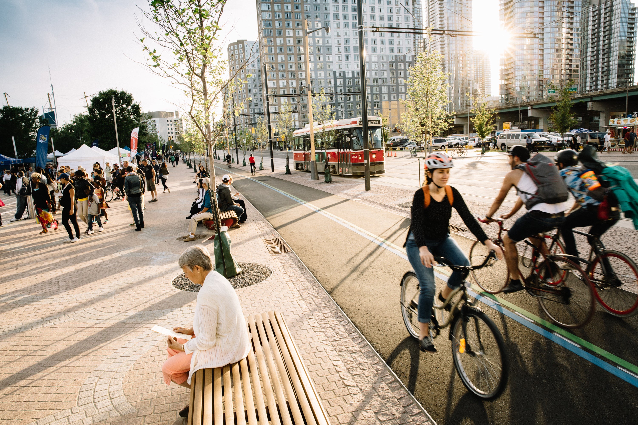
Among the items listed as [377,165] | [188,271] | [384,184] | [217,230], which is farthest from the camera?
[377,165]

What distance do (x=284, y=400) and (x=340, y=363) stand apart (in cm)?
156

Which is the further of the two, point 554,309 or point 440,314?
point 554,309

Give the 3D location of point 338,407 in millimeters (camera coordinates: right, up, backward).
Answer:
(168, -1680, -3205)

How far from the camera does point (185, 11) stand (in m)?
7.34

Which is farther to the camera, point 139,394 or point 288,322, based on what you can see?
point 288,322

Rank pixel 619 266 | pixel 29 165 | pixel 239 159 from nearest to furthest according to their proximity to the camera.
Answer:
pixel 619 266, pixel 29 165, pixel 239 159

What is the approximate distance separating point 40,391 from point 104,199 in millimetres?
15536

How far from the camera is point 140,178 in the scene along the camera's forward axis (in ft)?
38.0

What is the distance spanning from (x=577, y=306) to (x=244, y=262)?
5631 mm

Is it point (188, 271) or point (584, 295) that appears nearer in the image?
point (188, 271)

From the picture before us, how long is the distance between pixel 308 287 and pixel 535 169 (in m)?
3.68

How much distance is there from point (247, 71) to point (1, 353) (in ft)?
26.0

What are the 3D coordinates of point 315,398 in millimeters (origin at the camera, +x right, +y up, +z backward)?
(-21, -1278, -2553)

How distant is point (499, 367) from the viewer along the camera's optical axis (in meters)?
2.99

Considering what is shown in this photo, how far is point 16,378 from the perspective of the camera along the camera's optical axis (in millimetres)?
3904

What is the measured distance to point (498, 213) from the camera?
33.9 ft

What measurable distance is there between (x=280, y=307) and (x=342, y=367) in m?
1.72

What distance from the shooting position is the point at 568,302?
4340 mm

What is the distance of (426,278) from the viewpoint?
3.60m

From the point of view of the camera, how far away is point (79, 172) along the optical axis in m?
10.9

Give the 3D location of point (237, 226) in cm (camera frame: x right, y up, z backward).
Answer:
(-248, -42, -1130)

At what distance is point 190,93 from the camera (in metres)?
9.40
